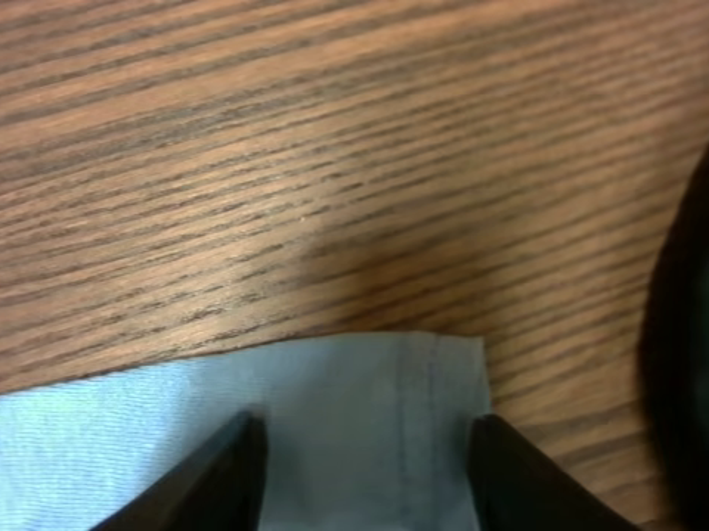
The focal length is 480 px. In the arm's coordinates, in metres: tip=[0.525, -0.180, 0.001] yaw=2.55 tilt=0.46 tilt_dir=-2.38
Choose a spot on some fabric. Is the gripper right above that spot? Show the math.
Fabric: at (27, 459)
Going straight down, the gripper lands at: (363, 431)
Gap right in the image ≈ -0.068 m
Gap up in the image ≈ -0.005 m
Image right, in the arm's axes = (cos(yaw), sin(yaw)) = (cos(2.55), sin(2.55)) = (-0.830, 0.558)
Image up, in the arm's axes = (-sin(yaw), cos(yaw)) = (-0.558, -0.830)
Move = gap right × image right + gap up × image up = -0.068 × (-0.830, 0.558) + (-0.005) × (-0.558, -0.830) = (0.059, -0.034) m
New position = tip + move = (0.525, -0.180) + (0.059, -0.034) = (0.584, -0.214) m
Distance to move = √(0.059² + (-0.034)²) = 0.068 m
Lined up (within 0.02 m)? 0.068 ≥ 0.02, so no
